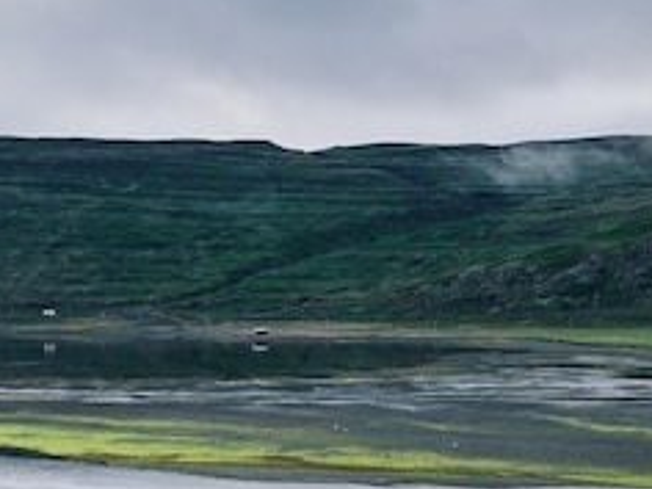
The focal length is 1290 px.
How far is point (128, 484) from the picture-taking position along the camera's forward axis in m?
78.2

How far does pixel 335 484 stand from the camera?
7730 centimetres

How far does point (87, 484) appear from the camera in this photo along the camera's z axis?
7800 cm

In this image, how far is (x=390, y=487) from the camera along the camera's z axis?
7663cm

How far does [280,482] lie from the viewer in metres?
78.6
